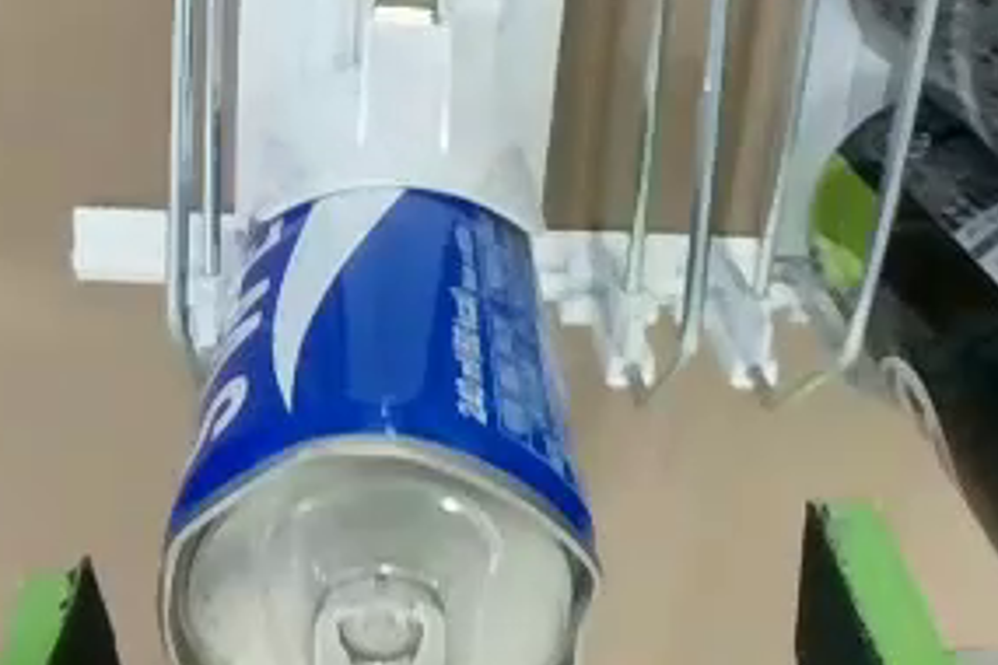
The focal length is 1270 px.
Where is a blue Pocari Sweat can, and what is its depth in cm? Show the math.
Location: (376, 558)
Edge pixels: (187, 477), (576, 477)
Size in the image = 576 - 187 = 389 px
True size ~ 4.4 cm
Depth = focal length * true size / size in the image = 1270 * 4.4 / 389 = 14.4 cm
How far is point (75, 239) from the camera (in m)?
0.275
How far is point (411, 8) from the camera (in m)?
0.231
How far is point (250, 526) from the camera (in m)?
0.135
